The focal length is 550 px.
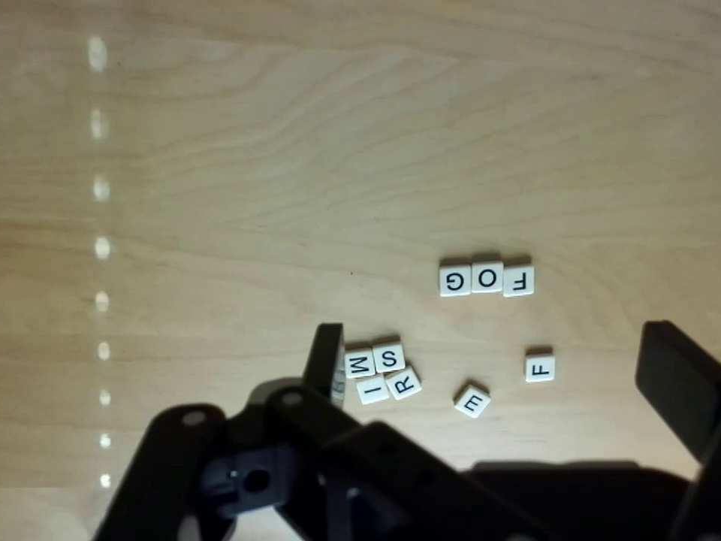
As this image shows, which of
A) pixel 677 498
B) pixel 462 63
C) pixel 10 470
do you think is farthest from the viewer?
pixel 10 470

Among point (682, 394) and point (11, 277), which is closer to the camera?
point (682, 394)

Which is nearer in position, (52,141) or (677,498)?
(677,498)

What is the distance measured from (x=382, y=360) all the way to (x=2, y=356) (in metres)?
0.230

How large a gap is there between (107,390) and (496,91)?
0.295m

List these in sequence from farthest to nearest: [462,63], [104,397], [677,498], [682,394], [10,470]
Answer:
[10,470]
[104,397]
[462,63]
[682,394]
[677,498]

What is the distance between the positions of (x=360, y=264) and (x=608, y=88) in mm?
165

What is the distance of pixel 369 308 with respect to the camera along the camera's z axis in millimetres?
335

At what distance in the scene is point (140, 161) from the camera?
0.300 meters

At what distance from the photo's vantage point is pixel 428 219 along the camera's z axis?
0.313 meters

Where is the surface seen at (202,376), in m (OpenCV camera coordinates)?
(-0.099, 0.067, 0.353)

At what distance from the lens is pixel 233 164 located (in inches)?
11.83

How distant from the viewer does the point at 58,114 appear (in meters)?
0.291

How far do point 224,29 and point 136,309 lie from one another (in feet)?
0.546

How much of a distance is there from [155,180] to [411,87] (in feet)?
0.477

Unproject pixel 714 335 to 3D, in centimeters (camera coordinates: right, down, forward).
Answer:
(23.0, 4.2, 34.5)

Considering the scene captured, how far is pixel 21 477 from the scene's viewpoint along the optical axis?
0.385 meters

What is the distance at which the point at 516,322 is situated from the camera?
1.115 ft

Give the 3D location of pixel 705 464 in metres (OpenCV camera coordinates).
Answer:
(0.055, 0.031, 0.085)

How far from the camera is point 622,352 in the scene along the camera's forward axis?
0.349 metres

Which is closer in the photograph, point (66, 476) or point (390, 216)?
point (390, 216)

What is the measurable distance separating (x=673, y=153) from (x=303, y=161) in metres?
0.205

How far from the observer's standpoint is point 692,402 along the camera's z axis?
0.129 metres
